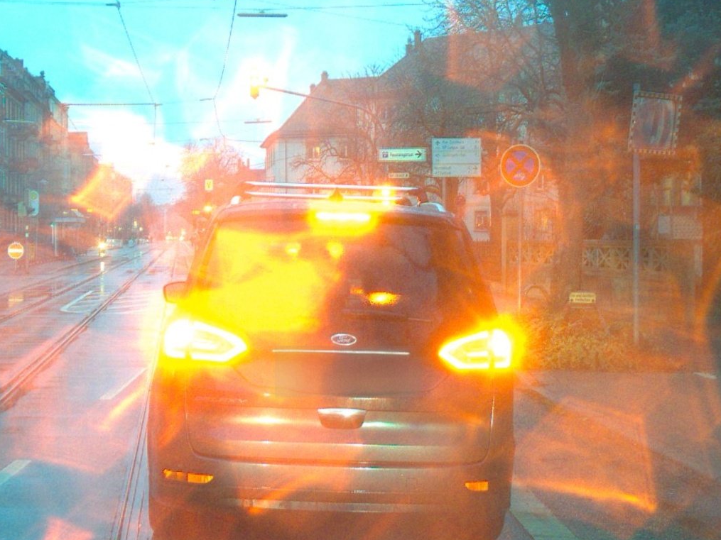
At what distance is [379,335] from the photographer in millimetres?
5184

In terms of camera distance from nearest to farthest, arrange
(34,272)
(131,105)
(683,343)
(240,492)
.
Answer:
(240,492) < (683,343) < (131,105) < (34,272)

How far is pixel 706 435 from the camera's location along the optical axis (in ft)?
32.1

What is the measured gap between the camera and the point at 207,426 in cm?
520

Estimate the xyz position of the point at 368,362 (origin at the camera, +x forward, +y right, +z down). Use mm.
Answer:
(5184, 33, 399)

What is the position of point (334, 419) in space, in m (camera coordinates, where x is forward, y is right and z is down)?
(5.16, -0.12, 0.64)

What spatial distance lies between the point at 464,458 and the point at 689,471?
381 cm

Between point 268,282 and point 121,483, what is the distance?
109cm

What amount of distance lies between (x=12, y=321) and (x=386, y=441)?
42966 millimetres

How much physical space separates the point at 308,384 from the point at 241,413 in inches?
12.8

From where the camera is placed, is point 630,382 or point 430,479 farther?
point 630,382

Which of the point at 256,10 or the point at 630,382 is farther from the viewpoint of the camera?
the point at 256,10

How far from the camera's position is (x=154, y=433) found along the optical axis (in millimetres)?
5040

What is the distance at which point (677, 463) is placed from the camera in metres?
8.79

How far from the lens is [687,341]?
57.6 ft

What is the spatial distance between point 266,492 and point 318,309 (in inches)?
32.2

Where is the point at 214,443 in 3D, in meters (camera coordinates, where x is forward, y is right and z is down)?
(5.15, -0.66, 0.75)

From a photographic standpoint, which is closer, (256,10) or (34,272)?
(256,10)

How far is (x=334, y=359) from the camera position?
5192mm

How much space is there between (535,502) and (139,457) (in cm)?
178

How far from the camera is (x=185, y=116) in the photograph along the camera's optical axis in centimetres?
4702

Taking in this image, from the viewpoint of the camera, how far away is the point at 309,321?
521 cm

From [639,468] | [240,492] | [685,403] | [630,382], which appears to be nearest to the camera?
[240,492]
